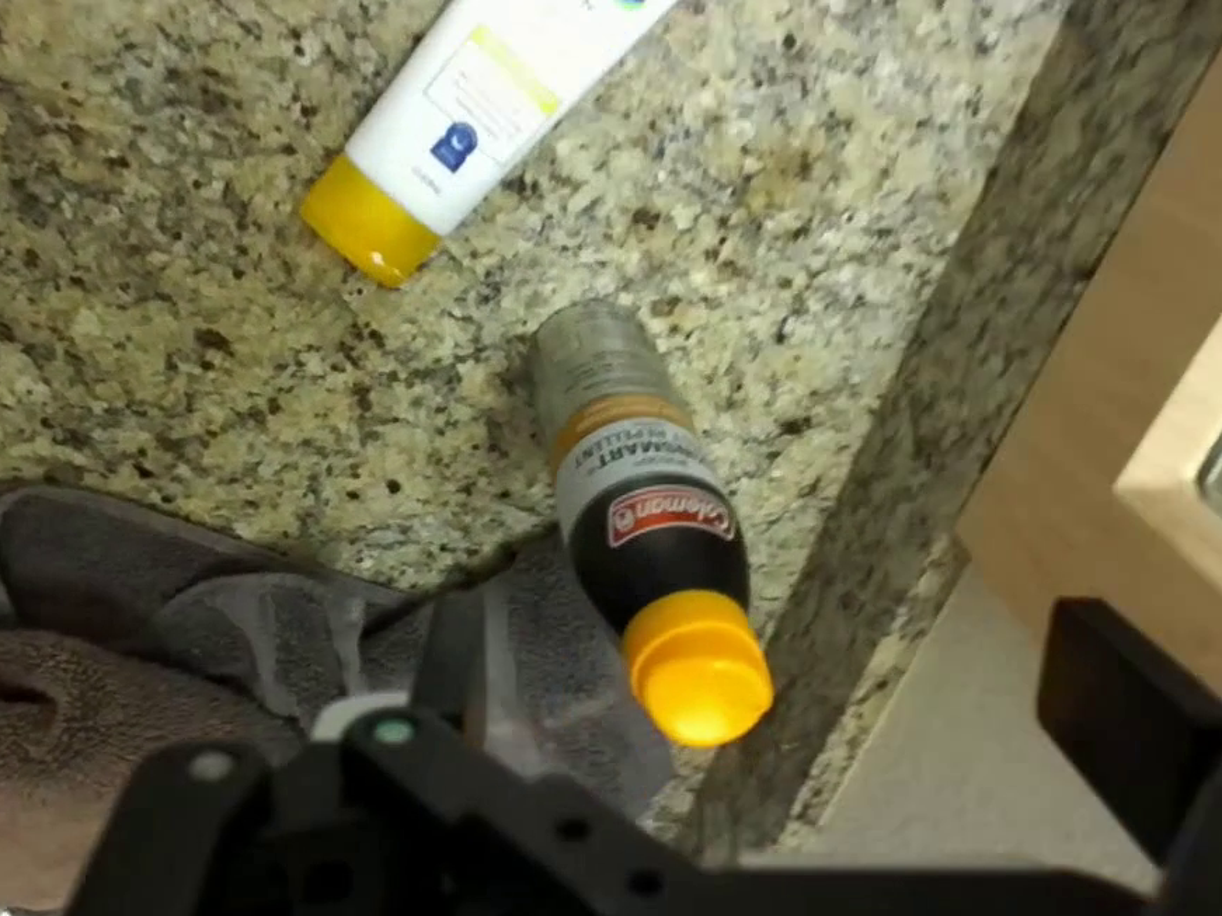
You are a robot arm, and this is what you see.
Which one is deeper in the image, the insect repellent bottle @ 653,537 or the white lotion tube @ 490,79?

That's the white lotion tube.

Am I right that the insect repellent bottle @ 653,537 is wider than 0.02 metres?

yes

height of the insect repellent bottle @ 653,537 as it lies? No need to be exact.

I'd say 0.19 metres.

